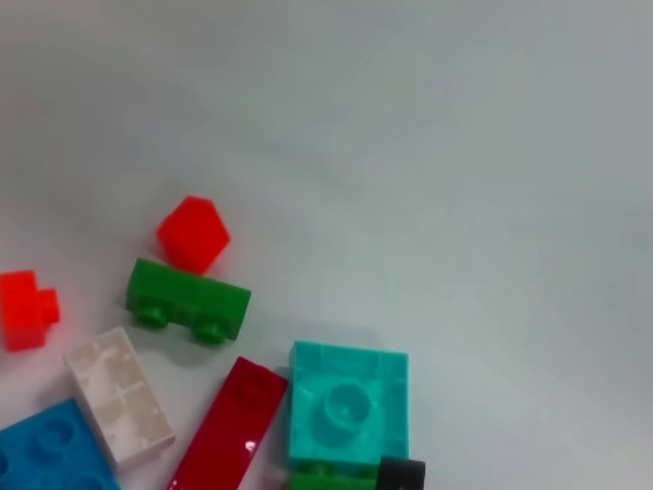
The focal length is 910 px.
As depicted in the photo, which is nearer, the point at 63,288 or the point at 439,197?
the point at 63,288

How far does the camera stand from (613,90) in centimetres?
32.7

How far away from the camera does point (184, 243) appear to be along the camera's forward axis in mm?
247

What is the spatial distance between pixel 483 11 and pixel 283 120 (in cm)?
9.3

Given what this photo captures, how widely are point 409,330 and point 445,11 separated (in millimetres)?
127

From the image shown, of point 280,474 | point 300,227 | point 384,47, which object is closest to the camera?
point 280,474

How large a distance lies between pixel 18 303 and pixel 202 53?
4.24 inches

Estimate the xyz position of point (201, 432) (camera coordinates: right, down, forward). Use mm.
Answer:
(-31, 47, 227)

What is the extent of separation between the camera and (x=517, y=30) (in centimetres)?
33.1

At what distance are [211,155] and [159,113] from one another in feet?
0.069

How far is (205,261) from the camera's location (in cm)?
25.1

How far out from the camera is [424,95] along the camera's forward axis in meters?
0.307

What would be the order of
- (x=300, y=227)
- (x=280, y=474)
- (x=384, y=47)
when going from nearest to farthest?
(x=280, y=474) < (x=300, y=227) < (x=384, y=47)

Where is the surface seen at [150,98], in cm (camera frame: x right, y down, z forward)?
(-5.4, -4.5, 28.1)

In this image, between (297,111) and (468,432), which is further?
(297,111)

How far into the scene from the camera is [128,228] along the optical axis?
0.259m

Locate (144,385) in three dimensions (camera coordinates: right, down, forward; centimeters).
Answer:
(-4.5, 3.5, 22.6)

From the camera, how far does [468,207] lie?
28.9 cm

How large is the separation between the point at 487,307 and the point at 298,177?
70 mm

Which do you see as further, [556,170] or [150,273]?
[556,170]

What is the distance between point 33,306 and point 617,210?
186mm

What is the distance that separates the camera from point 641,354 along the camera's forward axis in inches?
10.94

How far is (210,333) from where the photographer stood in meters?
0.239
